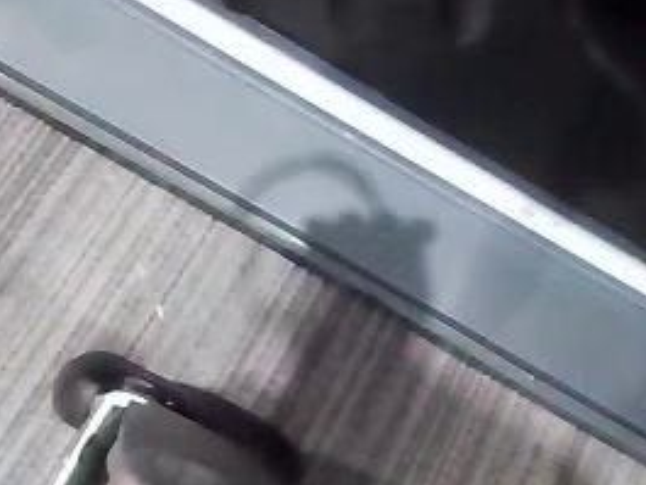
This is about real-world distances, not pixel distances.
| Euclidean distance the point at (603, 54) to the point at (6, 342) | 554 mm |
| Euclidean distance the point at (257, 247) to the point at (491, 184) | 203 mm |
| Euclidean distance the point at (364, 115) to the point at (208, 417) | 249 mm |
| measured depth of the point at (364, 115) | 452 mm |
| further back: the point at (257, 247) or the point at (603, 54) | the point at (257, 247) |
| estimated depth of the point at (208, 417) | 554 mm |
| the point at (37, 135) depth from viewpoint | 587 mm |
